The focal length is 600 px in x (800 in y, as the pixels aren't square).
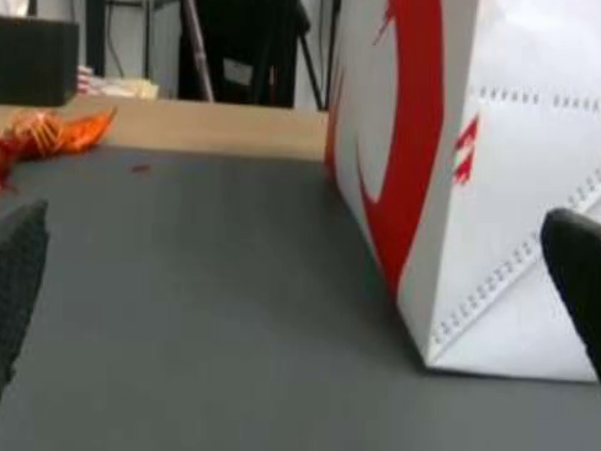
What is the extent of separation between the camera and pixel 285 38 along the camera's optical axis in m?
2.269

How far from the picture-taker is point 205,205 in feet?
1.469

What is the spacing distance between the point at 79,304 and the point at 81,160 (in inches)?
9.68

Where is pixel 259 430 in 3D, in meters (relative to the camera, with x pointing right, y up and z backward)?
(-0.017, -0.060, -0.234)

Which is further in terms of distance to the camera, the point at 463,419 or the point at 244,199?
the point at 244,199

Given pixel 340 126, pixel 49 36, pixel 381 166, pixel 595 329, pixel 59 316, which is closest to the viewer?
pixel 595 329

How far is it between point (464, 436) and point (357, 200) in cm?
17.6

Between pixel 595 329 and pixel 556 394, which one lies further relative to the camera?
pixel 556 394

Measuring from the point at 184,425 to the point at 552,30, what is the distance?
0.622 feet

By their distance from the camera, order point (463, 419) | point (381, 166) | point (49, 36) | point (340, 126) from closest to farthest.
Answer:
1. point (463, 419)
2. point (381, 166)
3. point (340, 126)
4. point (49, 36)

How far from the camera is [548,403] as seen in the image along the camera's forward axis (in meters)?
0.269

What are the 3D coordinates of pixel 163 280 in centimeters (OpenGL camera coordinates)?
(-7.9, -2.4, -33.7)

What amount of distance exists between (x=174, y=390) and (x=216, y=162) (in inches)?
12.40

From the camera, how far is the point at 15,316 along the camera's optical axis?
0.105m

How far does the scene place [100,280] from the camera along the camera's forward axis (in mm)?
330

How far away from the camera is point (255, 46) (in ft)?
8.895

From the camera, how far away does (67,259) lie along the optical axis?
347mm

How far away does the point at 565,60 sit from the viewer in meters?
0.254

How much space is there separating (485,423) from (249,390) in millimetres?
97

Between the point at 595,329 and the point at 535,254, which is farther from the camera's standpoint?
the point at 535,254

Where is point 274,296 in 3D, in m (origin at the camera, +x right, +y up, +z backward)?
(-0.015, -0.029, -0.331)

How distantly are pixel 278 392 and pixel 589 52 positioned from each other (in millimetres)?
166

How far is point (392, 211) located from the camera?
1.063 ft
